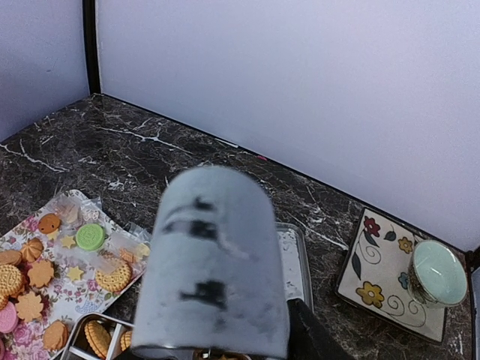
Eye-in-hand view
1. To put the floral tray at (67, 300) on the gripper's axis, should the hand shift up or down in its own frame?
Go down.
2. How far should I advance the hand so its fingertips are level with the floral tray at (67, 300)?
About 4 in along the axis.
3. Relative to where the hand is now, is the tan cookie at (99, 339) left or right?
The tan cookie at (99, 339)? left.
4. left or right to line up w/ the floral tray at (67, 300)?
Left, that's it.
